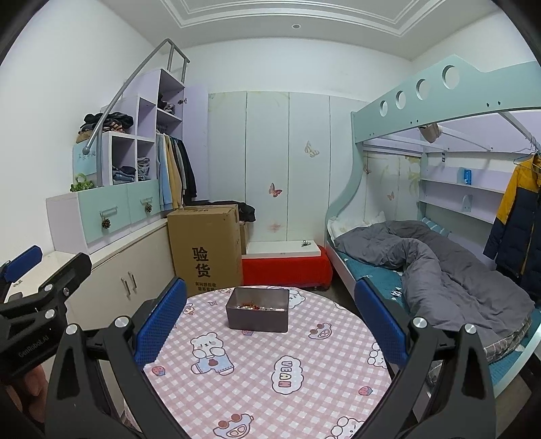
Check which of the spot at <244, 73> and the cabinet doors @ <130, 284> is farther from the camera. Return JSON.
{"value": "spot at <244, 73>"}
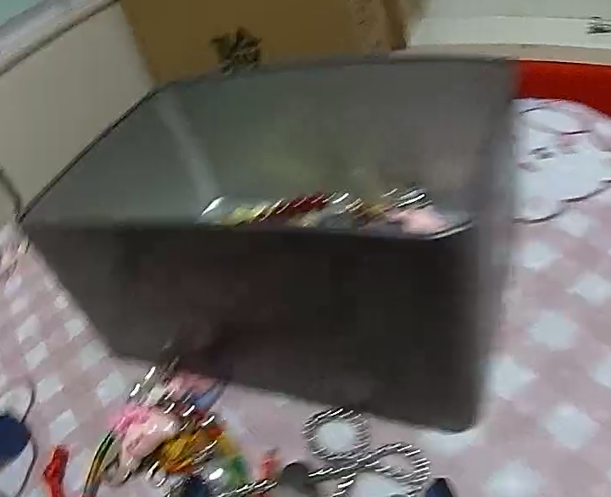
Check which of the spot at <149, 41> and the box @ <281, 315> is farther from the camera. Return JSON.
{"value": "spot at <149, 41>"}
